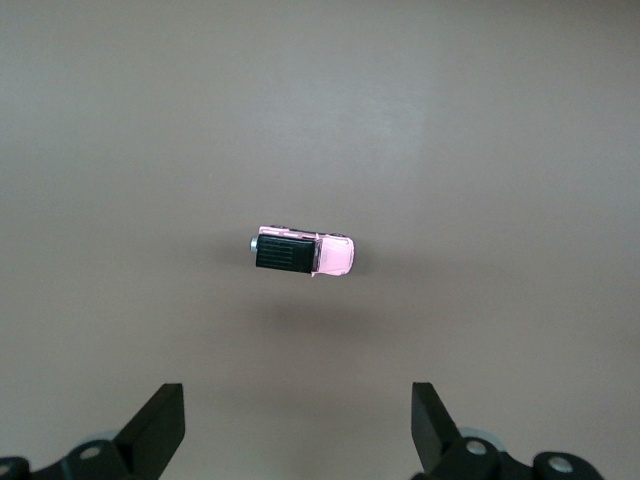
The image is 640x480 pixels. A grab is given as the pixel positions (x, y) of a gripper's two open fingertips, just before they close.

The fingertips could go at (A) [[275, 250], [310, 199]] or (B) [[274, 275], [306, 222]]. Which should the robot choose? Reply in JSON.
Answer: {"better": "B", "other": "finger_hits_object"}

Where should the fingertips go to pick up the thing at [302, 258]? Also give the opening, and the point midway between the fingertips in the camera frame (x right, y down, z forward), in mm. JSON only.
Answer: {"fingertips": [[299, 275], [305, 224]], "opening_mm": 68, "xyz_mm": [-27, 8, 502]}

